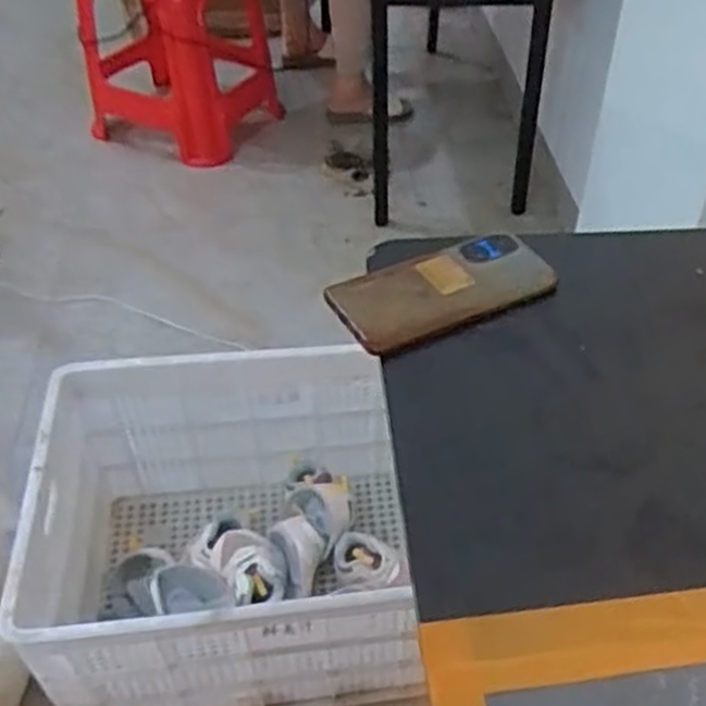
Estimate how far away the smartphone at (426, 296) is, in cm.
60.9
